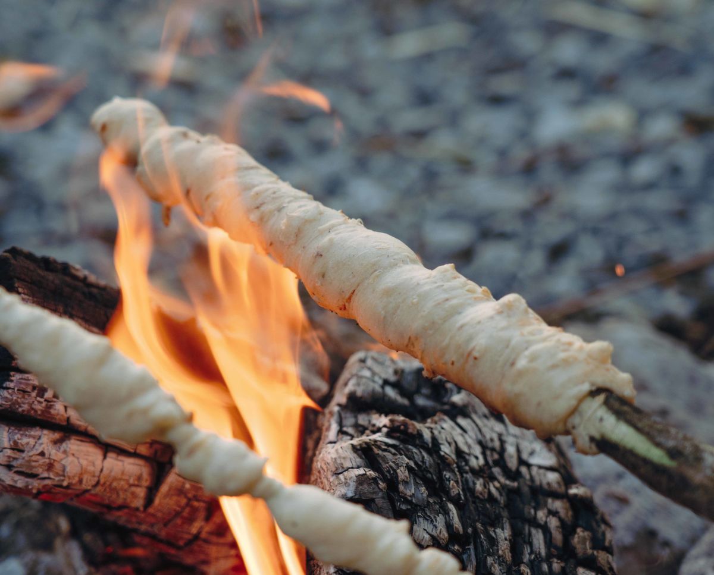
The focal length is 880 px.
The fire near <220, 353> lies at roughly 35.6 centimeters from the camera.
